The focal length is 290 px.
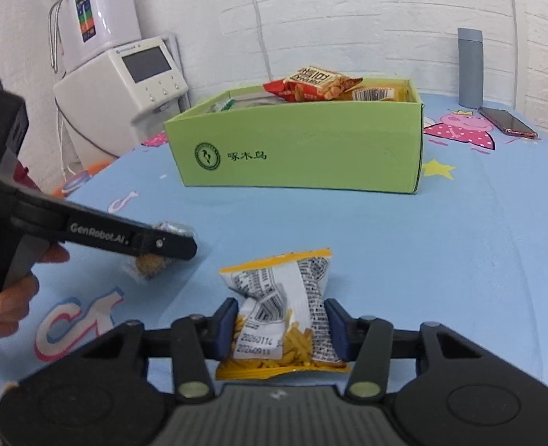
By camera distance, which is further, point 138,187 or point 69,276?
point 138,187

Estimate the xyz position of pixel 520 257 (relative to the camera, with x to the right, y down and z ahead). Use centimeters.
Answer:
(19.8, 2.5, 17.1)

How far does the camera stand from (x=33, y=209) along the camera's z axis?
0.110 meters

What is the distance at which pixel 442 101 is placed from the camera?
0.547 metres

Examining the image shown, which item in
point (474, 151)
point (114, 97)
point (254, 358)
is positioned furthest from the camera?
point (114, 97)

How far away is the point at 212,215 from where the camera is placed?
29.9 centimetres

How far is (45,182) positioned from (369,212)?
3.875ft

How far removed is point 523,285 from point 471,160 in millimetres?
210

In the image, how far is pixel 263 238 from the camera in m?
0.253

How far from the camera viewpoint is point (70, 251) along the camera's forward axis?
0.303 meters

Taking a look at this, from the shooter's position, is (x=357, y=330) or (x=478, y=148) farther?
(x=478, y=148)

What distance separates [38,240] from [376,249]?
240 millimetres

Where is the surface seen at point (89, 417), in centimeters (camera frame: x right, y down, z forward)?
(-3.5, 3.6, 3.7)

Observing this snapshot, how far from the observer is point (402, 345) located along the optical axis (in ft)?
0.277

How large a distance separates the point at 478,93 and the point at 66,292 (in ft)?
2.597

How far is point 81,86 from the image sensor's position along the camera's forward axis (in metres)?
0.707

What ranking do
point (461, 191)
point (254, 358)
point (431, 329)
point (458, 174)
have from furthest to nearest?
point (458, 174)
point (461, 191)
point (254, 358)
point (431, 329)

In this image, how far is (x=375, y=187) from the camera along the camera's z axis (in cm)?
27.4

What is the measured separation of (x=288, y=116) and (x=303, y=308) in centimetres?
19.7

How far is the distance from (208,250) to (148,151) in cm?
41.9

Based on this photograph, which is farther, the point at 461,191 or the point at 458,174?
the point at 458,174

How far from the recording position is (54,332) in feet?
0.644

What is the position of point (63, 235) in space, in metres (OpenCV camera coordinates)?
(-0.111, 0.005, 0.124)
